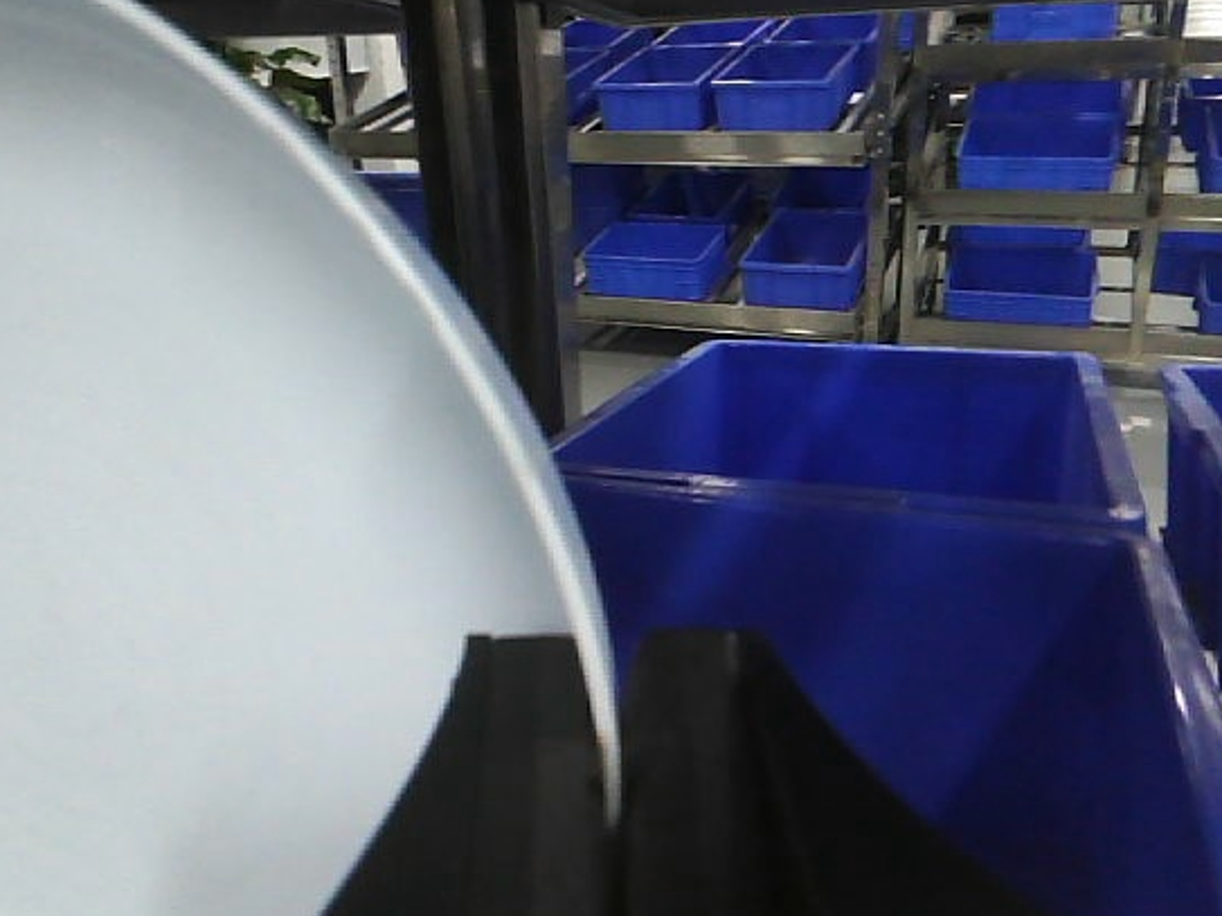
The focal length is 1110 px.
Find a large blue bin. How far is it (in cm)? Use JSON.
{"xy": [921, 428], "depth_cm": 102.5}
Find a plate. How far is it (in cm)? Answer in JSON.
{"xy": [221, 480], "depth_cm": 15.8}
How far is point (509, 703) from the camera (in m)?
0.106
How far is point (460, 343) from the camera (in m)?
0.121
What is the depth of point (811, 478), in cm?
105.9
